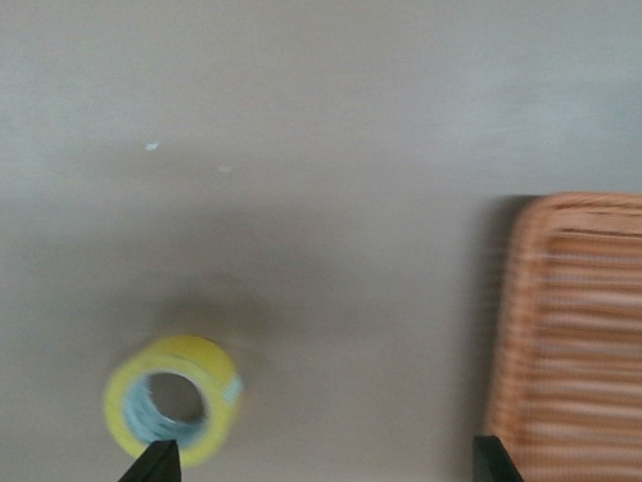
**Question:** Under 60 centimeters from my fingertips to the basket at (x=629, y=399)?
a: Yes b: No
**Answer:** a: Yes

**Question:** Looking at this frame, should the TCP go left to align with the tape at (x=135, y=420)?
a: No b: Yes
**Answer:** b: Yes

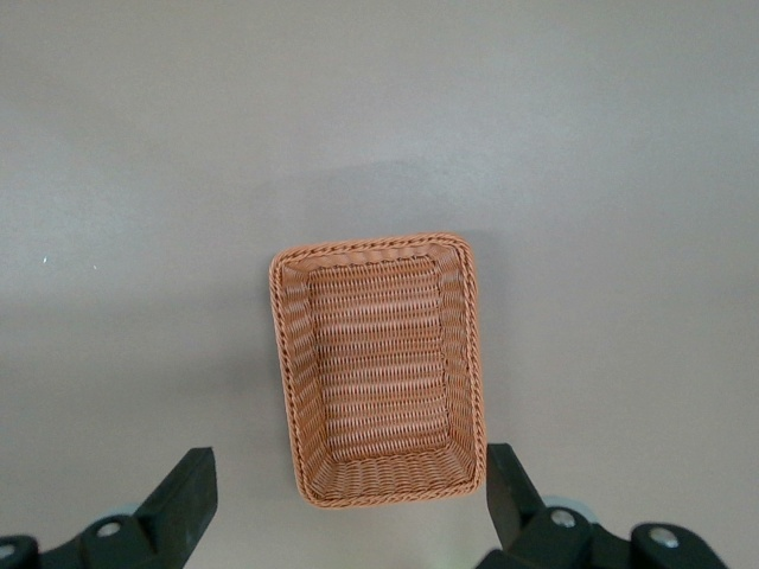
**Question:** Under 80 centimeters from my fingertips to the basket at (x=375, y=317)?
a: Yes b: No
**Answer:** a: Yes

